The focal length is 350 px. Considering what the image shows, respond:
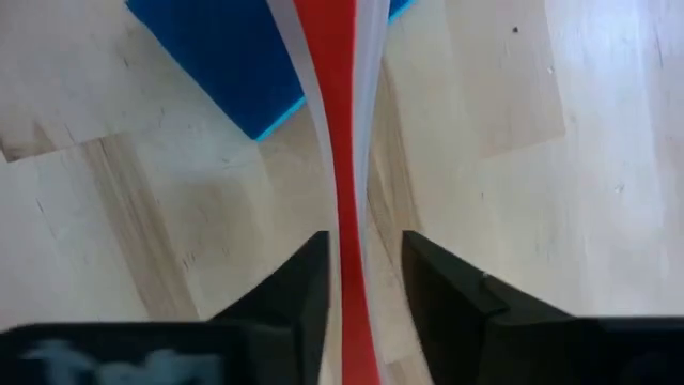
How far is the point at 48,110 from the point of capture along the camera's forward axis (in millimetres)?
128

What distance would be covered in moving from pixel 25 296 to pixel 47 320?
12 millimetres

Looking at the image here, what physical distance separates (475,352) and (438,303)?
0.02 m

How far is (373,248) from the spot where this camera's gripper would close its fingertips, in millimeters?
44

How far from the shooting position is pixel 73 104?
12.9cm

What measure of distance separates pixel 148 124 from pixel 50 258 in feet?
0.22

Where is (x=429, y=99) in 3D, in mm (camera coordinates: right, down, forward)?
(38, -38, 147)

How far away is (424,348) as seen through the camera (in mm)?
88

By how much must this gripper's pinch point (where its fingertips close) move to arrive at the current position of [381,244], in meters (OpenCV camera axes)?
(0.007, 0.005, 0.043)

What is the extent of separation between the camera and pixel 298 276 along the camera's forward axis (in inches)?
2.94

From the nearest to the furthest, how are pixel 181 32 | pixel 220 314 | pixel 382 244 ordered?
pixel 220 314 < pixel 181 32 < pixel 382 244

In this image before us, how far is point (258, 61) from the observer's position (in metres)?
0.13

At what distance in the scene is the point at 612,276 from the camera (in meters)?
0.17

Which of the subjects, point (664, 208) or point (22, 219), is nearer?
point (22, 219)

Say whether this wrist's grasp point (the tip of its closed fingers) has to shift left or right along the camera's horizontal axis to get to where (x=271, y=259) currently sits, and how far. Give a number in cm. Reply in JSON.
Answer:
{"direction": "left", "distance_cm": 3.9}

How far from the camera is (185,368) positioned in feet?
0.11

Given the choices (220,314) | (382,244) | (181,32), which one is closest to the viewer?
(220,314)

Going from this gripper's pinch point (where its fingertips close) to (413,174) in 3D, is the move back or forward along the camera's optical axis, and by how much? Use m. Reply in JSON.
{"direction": "forward", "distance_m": 0.041}

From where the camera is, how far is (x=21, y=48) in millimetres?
124

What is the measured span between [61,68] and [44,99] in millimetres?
13

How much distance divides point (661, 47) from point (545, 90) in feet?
0.20

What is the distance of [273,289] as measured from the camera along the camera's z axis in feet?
0.23

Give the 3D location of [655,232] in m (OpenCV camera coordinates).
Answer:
(0.157, 0.021, 0.172)

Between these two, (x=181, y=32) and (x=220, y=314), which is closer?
(x=220, y=314)

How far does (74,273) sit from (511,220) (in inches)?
7.36

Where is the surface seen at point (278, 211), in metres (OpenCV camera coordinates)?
(-0.026, 0.009, 0.146)

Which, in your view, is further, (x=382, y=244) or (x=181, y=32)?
(x=382, y=244)
